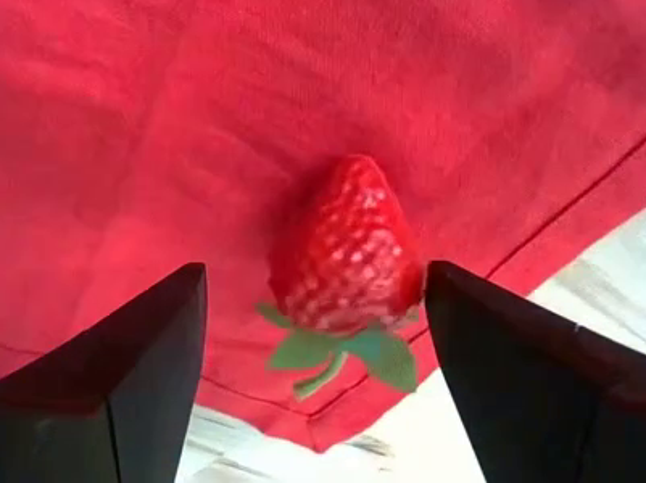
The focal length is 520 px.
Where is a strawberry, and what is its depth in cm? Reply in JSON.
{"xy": [348, 272], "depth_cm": 10.1}
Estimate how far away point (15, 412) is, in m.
0.04
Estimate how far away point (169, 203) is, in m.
0.12
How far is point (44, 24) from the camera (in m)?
0.09
